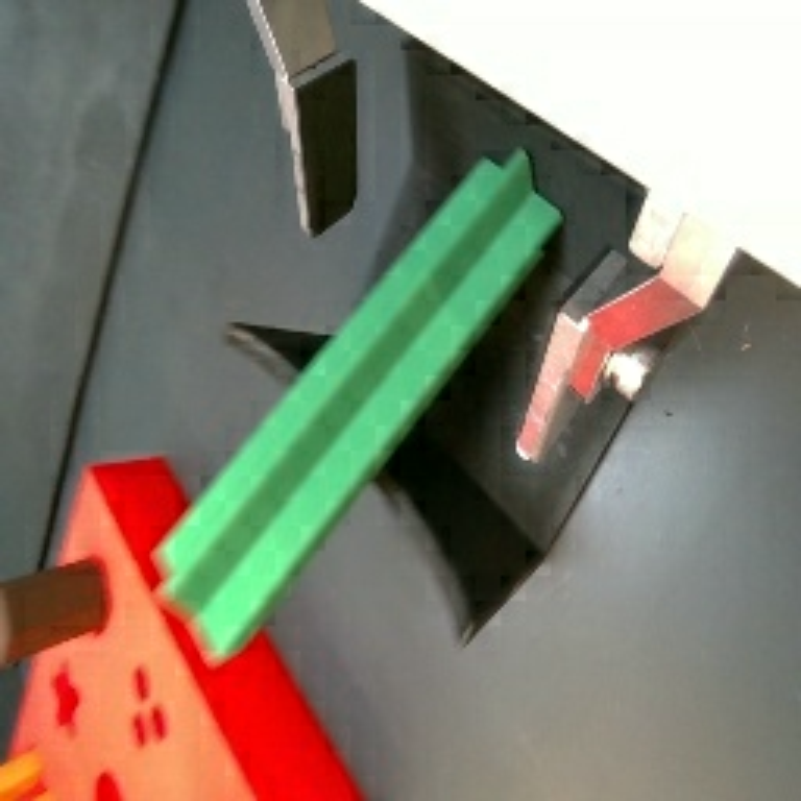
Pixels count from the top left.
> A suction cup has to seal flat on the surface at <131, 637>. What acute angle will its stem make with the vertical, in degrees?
1 degree
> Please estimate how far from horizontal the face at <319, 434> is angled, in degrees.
63 degrees
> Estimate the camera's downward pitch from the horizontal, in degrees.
58 degrees
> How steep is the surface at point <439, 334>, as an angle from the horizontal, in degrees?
36 degrees
